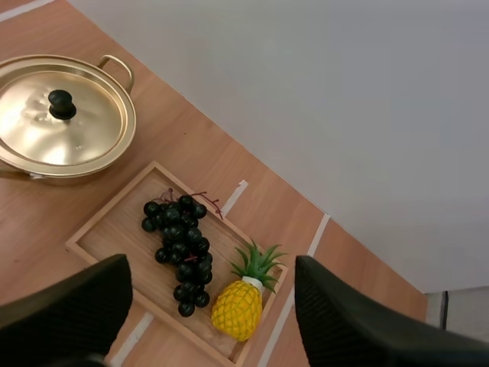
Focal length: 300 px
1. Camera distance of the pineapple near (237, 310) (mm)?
~355 millimeters
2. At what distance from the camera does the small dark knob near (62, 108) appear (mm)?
~334 millimeters
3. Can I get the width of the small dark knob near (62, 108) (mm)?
~29 millimeters
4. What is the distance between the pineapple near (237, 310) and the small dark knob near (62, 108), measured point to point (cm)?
~31.0 centimeters
